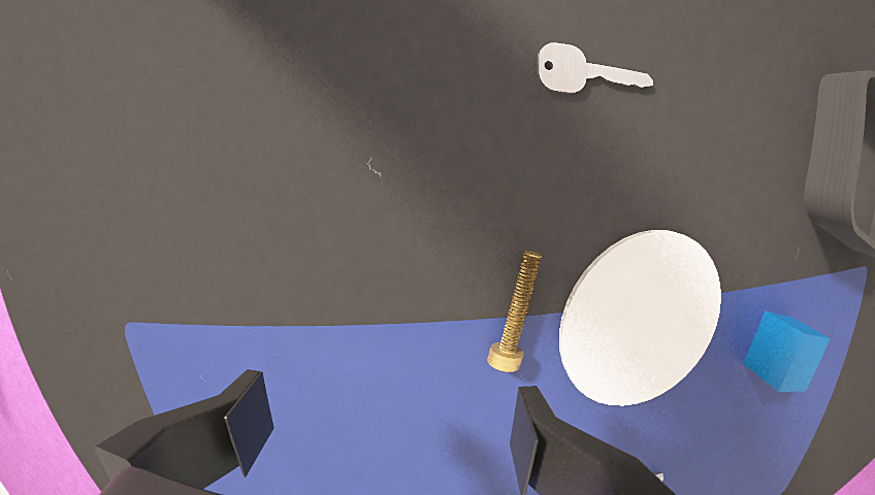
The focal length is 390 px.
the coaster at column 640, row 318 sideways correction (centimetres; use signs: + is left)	-11
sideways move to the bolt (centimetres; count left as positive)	-5
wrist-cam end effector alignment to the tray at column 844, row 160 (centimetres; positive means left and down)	[-24, -9]
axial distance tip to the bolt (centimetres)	5
